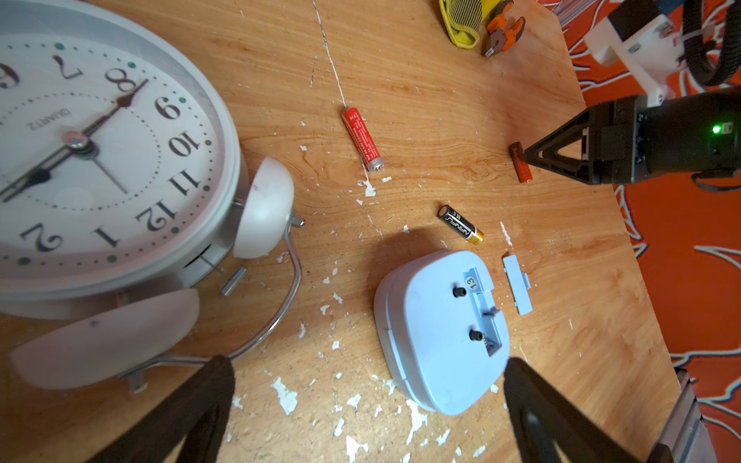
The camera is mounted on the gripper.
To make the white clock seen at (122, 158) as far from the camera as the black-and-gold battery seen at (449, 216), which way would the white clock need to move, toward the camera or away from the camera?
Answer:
Away from the camera.
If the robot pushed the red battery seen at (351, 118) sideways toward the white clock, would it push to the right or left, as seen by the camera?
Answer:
Left.
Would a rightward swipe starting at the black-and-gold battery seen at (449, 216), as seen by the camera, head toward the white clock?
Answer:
No.
